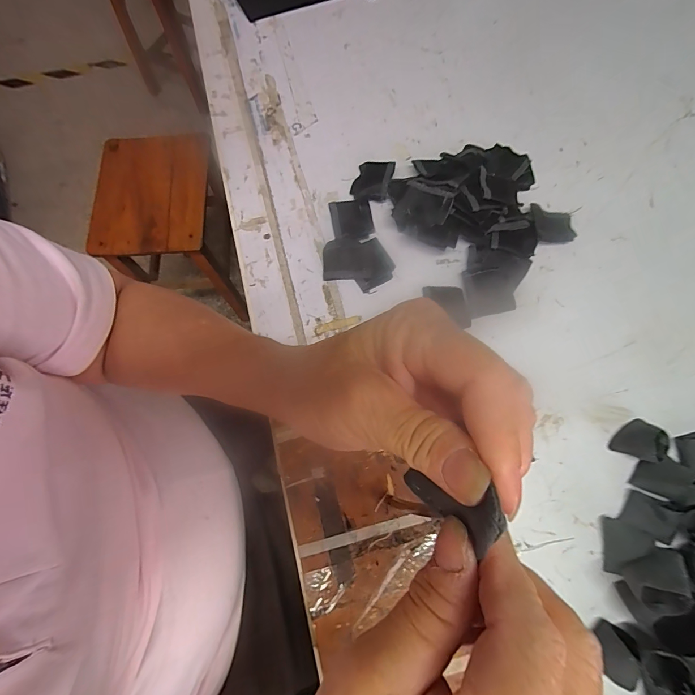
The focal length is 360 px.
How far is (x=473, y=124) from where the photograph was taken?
46.6cm

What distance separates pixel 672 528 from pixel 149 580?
417mm

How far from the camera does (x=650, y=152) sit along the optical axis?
447mm

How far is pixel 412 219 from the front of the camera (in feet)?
1.268

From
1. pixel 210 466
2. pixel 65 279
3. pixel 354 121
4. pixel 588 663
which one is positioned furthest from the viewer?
pixel 354 121

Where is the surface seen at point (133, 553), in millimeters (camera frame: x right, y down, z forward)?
(-144, 139, 244)

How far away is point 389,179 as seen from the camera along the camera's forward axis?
422 millimetres

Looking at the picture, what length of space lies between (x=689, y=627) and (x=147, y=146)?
119.2 centimetres

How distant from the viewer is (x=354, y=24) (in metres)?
0.540

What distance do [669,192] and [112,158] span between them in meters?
1.093

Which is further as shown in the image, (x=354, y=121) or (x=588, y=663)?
(x=354, y=121)

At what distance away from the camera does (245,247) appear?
1.363ft

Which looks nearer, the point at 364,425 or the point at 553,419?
the point at 364,425

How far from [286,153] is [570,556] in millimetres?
529

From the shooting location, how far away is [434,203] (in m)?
0.390

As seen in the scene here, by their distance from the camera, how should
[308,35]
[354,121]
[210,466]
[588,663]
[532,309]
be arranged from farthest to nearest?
[308,35], [354,121], [532,309], [210,466], [588,663]

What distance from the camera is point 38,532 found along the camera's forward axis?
0.552 feet

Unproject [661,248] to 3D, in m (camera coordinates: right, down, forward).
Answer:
(0.357, -0.113, 0.411)

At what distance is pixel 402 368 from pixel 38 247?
8.83 inches

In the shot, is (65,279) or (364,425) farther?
(65,279)

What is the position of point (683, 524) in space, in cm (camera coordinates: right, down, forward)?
(28.1, 14.8, 30.2)

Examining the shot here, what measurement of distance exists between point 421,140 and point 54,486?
1.642 ft

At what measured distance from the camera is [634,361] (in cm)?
36.8
